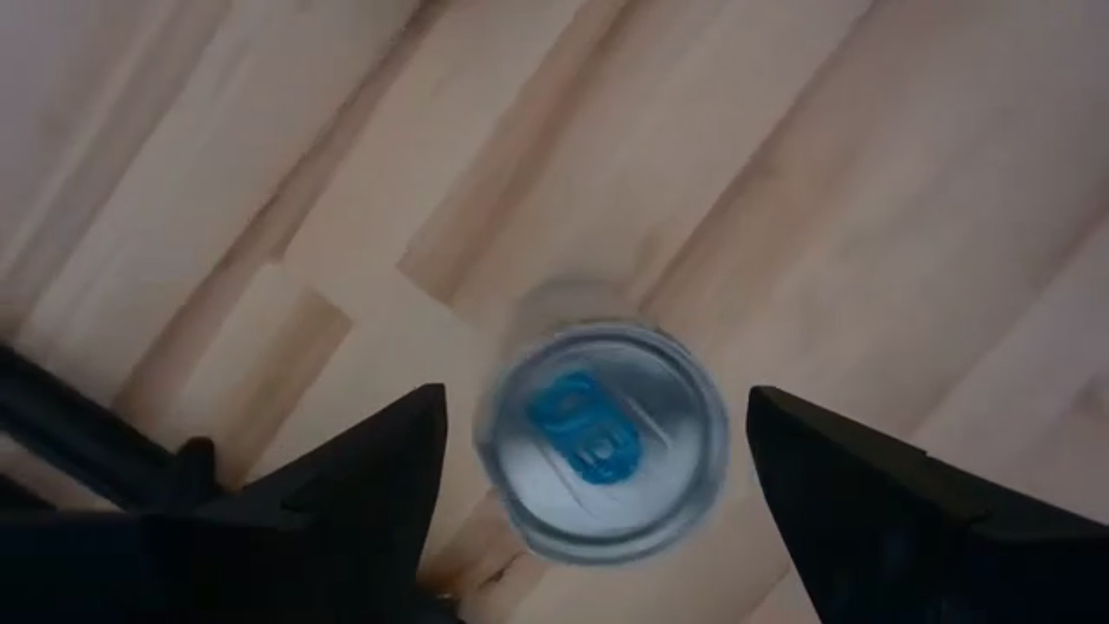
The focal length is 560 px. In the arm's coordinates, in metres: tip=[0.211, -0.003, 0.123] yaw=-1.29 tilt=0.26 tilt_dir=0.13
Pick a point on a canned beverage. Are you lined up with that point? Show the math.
Canned beverage: at (602, 423)
Where the gripper would land: (608, 412)
Error right in the picture: about -0.002 m
Error up in the picture: about -0.003 m
Picture right, in the arm's axes = (cos(yaw), sin(yaw)) = (cos(-1.29), sin(-1.29)) = (0.277, -0.961)
Picture up, in the arm's axes = (-sin(yaw), cos(yaw)) = (0.961, 0.277)
Move = error right * picture right + error up * picture up = -0.002 * (0.277, -0.961) + (-0.003) * (0.961, 0.277) = (-0.003, 0.001) m
Goal = tip + move = (0.211, -0.003) + (-0.003, 0.001) = (0.208, -0.002) m
Distance to move = sqrt((-0.003)^2 + 0.001^2) = 0.003 m
Lined up (within 0.02 m)? 0.003 < 0.02, so yes
